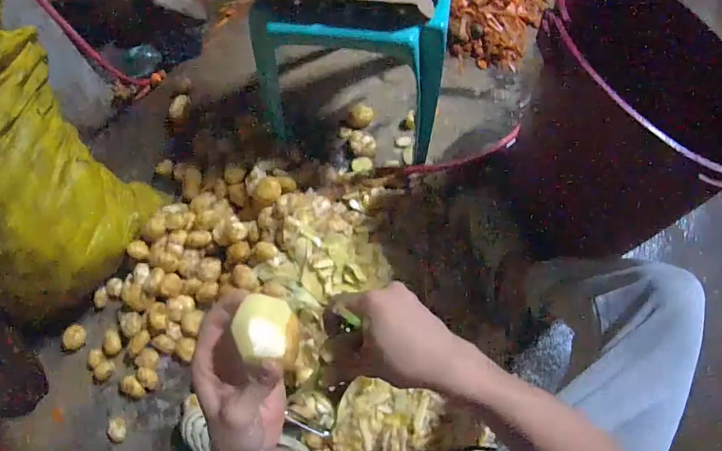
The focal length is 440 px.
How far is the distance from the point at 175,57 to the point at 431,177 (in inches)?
33.51

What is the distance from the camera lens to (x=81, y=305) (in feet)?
2.929

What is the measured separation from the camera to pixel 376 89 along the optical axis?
1.159 meters

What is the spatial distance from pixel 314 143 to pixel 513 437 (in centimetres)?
88.3

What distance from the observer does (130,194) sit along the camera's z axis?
0.946 m

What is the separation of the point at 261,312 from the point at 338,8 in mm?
606

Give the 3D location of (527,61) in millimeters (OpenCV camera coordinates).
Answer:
(507, -509, 1211)

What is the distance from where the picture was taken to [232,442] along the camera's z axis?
0.296m

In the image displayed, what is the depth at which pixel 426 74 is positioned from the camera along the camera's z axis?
0.781 meters

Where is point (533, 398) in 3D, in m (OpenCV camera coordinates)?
(0.150, 0.141, 0.335)

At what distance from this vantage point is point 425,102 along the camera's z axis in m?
0.830

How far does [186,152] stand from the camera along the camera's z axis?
1.097 meters

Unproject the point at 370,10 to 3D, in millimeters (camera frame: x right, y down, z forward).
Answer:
(24, -381, 714)

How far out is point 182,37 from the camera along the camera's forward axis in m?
1.232

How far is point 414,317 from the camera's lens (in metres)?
0.363
